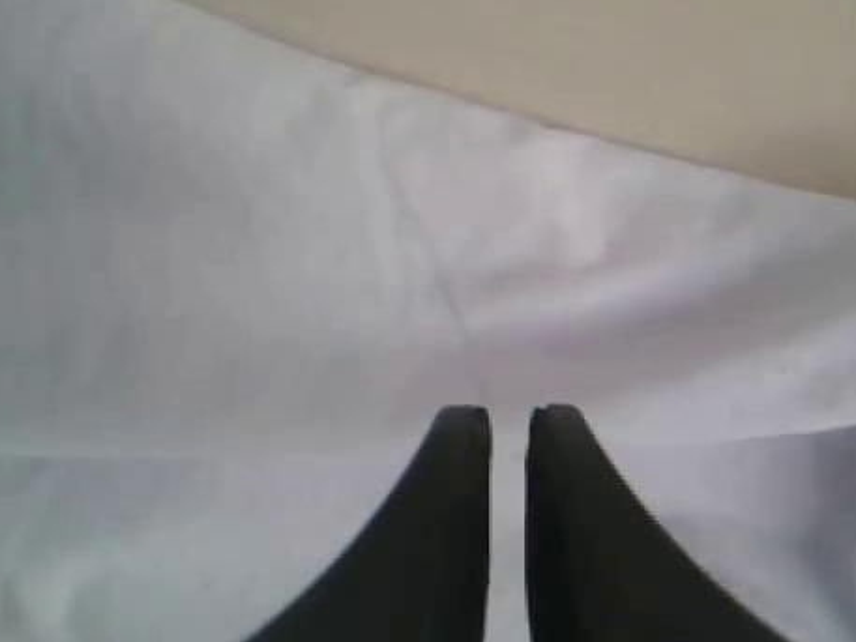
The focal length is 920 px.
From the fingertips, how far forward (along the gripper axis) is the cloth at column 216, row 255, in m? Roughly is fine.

About 0.12 meters.

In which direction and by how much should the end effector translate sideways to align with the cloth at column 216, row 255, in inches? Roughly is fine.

Left 3 inches.

